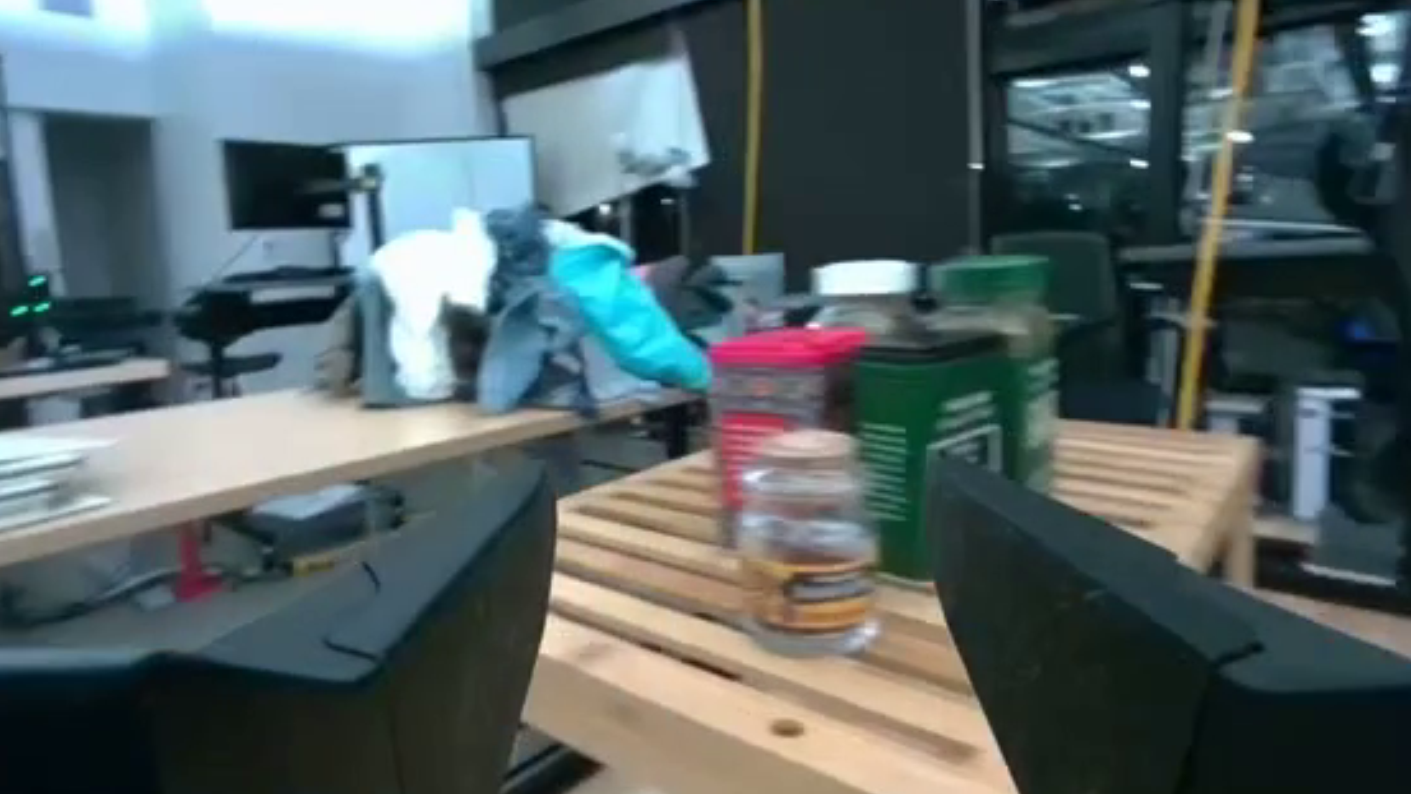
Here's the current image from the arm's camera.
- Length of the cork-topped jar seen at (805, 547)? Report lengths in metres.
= 0.065
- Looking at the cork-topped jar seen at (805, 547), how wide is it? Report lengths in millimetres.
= 40
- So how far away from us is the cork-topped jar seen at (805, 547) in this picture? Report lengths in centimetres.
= 23.7
